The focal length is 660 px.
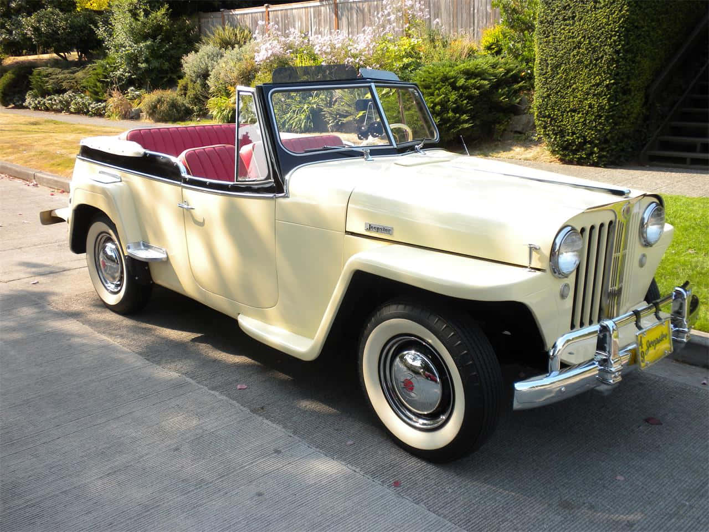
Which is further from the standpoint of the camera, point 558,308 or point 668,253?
point 668,253

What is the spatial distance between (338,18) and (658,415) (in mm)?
16096

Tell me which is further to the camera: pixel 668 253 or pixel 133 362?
pixel 668 253

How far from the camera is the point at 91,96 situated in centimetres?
2016

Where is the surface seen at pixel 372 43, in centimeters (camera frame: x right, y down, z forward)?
(37, -451, 1338)

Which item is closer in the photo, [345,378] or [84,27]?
[345,378]

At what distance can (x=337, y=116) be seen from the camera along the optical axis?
162 inches

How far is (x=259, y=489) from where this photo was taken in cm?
300

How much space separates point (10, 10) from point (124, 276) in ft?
86.0

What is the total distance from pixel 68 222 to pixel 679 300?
4545 millimetres

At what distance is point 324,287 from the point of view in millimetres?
3555

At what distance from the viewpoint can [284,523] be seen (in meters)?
2.76

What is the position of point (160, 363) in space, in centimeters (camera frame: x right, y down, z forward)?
(-127, 64, 434)

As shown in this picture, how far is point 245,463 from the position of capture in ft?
10.5

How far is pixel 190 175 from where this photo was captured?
431 centimetres

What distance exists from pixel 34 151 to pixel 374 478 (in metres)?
12.2

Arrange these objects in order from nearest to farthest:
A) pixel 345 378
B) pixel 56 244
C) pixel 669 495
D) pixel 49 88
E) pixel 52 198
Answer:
pixel 669 495
pixel 345 378
pixel 56 244
pixel 52 198
pixel 49 88

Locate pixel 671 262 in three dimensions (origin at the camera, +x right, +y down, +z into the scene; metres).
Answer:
(2.58, -0.03, 5.38)

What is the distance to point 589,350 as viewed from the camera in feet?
9.89

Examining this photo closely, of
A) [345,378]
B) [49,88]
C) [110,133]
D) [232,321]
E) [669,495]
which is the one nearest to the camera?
[669,495]

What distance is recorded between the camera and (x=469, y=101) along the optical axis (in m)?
10.9

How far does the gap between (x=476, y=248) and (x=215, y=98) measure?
14.2 metres

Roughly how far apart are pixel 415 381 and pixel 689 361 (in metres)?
2.14
